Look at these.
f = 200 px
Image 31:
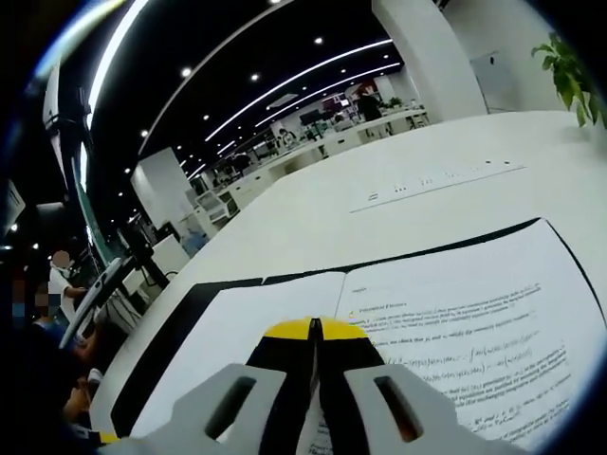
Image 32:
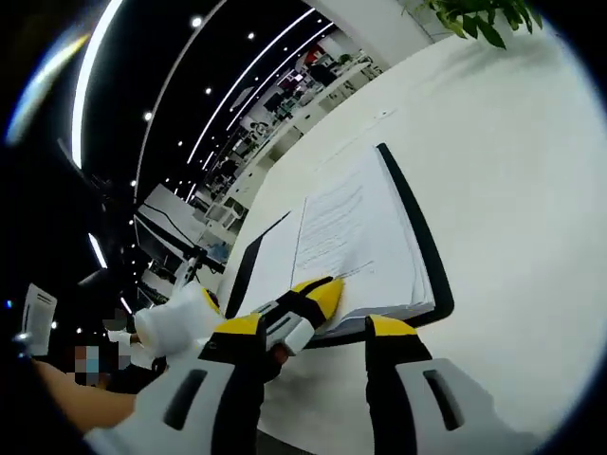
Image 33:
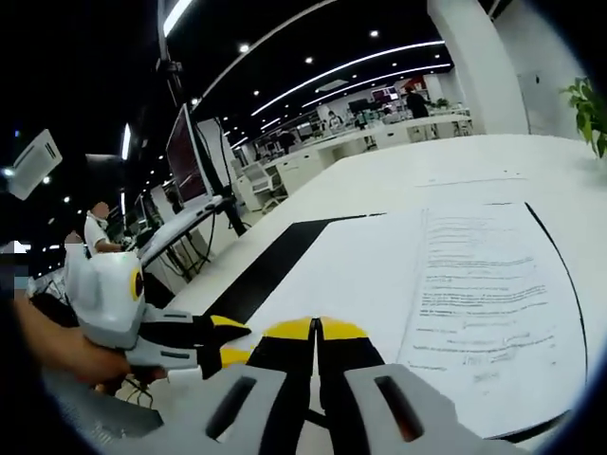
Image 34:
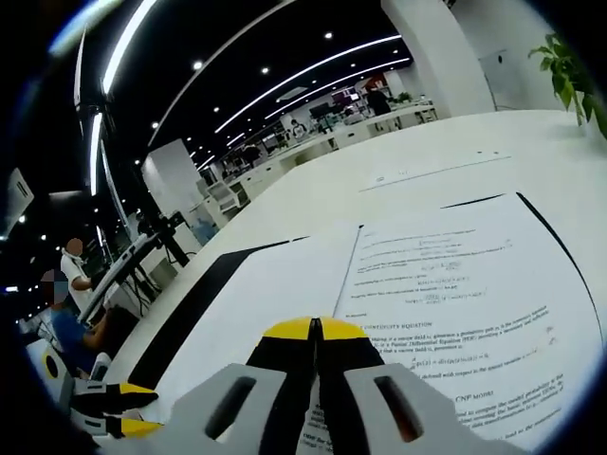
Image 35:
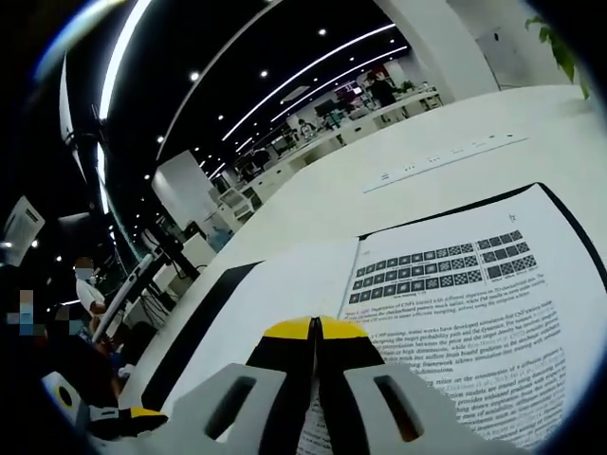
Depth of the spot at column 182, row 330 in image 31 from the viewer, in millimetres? 203 mm
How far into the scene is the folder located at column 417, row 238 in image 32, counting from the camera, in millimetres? 178 mm
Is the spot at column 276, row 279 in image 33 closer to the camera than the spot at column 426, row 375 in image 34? no
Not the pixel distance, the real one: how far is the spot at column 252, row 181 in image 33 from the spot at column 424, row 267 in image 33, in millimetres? 3388 mm
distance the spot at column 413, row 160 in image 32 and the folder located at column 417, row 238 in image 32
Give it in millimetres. 135 mm
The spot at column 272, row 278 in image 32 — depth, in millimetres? 351 mm
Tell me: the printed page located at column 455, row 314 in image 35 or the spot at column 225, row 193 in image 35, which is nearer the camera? the printed page located at column 455, row 314 in image 35
